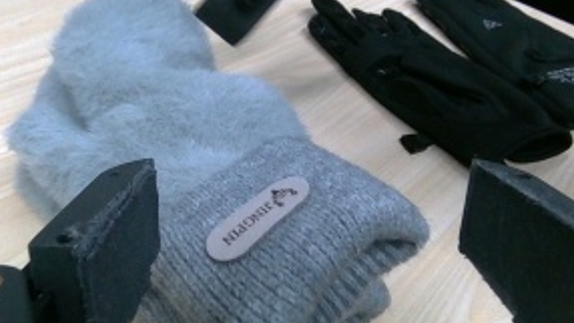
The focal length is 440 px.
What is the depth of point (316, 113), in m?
0.285
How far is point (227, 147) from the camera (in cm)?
18.1
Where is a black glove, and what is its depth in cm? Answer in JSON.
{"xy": [442, 93], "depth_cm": 29.6}
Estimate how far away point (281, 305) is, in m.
0.129
